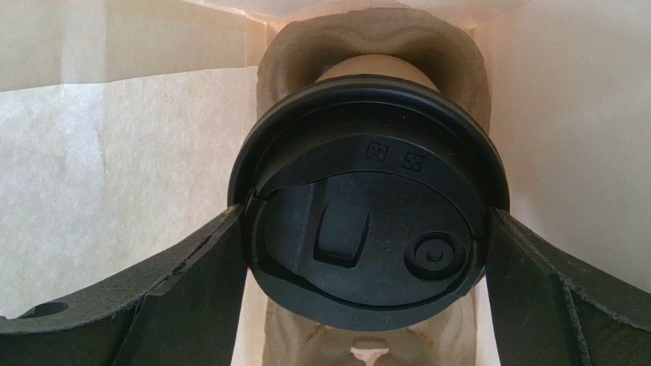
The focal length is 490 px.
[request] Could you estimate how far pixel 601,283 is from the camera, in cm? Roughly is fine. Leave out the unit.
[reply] 9
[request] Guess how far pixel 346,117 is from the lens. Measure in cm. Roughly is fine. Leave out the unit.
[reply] 13
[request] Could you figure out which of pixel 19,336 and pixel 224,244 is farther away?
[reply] pixel 224,244
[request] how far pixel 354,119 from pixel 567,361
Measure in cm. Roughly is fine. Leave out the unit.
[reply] 8
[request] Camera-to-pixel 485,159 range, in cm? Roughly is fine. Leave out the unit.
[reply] 14
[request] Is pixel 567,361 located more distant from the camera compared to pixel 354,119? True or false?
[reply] False.
